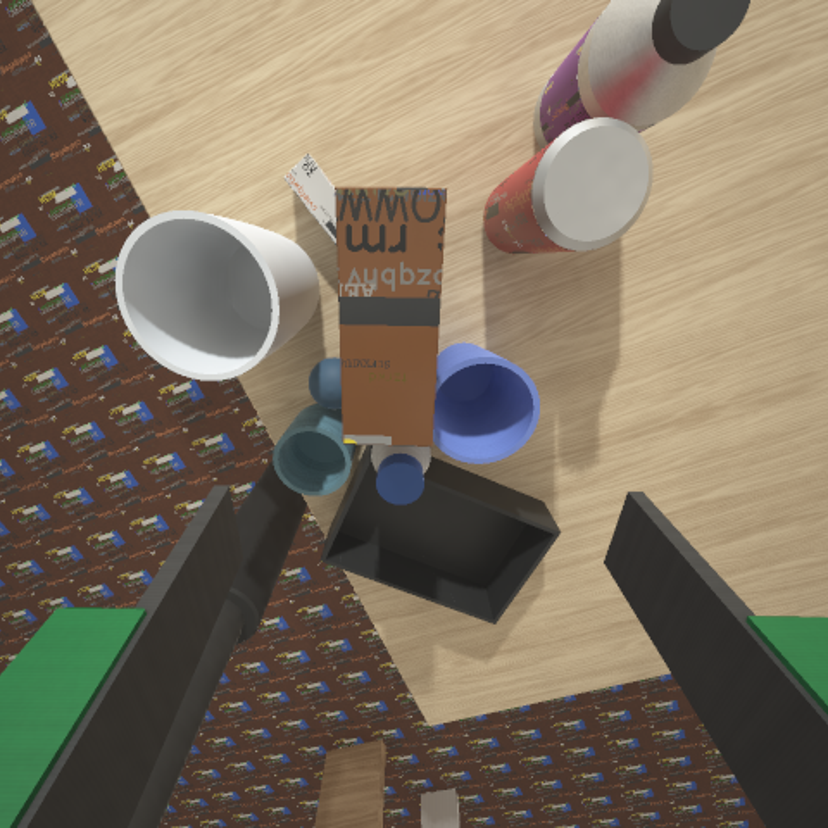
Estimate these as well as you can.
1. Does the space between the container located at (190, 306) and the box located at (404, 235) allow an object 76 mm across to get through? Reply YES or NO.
NO
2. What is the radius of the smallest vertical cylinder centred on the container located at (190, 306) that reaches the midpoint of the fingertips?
122 mm
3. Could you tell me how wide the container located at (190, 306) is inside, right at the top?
79 mm
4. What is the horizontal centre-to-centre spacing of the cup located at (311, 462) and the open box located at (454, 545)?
135 mm
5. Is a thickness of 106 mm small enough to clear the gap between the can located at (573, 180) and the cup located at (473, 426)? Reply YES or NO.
NO
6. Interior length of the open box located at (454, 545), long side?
172 mm
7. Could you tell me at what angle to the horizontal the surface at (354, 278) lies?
0 deg
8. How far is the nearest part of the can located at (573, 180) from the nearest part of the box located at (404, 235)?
42 mm
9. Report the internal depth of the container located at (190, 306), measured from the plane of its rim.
121 mm
